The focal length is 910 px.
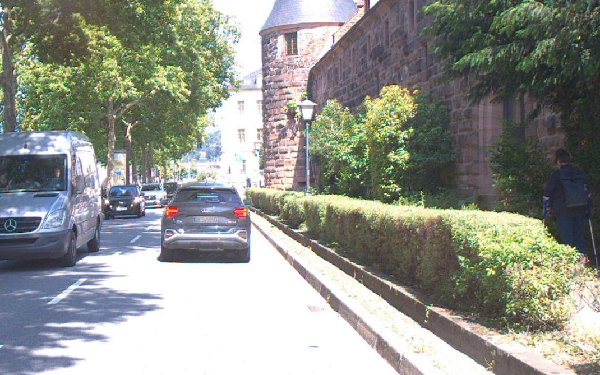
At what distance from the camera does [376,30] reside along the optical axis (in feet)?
138

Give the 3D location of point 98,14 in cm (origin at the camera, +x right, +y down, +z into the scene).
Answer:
(-892, -733, 3962)

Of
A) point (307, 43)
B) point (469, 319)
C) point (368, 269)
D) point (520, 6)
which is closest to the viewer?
point (469, 319)

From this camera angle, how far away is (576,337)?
23.4 ft

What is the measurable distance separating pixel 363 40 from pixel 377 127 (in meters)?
15.5

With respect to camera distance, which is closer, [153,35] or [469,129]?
[469,129]

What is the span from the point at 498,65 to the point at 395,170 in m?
15.9

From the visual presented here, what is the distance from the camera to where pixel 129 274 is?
1504cm

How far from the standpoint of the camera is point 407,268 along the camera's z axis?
1112cm

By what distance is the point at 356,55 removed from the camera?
4653cm

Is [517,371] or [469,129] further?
[469,129]

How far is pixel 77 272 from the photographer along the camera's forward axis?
1553 centimetres

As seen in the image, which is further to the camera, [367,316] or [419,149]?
[419,149]

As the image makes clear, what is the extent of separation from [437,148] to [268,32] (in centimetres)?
3713

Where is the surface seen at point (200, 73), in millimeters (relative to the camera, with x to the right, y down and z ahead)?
(-7593, -8304, 68539)

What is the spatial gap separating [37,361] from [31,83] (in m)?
60.6

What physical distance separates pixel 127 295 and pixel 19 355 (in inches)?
171

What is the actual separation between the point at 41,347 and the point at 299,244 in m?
12.2

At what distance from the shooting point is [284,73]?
209 feet

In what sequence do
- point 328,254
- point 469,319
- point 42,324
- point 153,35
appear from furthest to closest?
1. point 153,35
2. point 328,254
3. point 42,324
4. point 469,319

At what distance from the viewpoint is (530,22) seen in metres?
12.5

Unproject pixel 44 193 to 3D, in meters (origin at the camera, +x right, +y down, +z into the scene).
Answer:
(-4.88, 0.10, 16.94)

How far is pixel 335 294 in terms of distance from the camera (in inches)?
467
